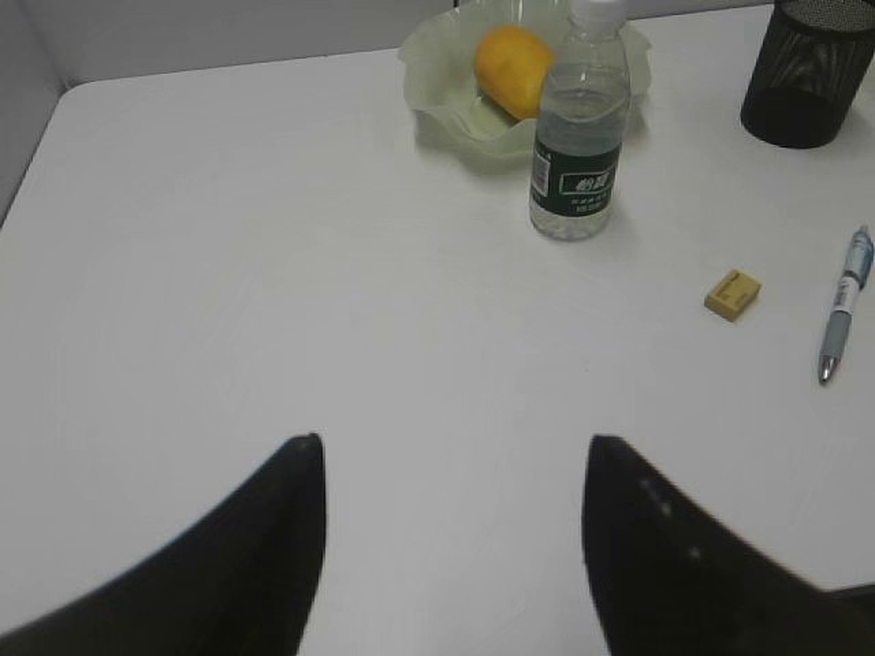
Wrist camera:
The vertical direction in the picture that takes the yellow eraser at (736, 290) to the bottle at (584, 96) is up.
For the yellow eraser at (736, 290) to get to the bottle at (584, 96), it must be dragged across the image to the left.
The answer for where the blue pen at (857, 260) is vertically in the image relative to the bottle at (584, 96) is down.
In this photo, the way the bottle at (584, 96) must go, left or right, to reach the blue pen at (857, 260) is right.
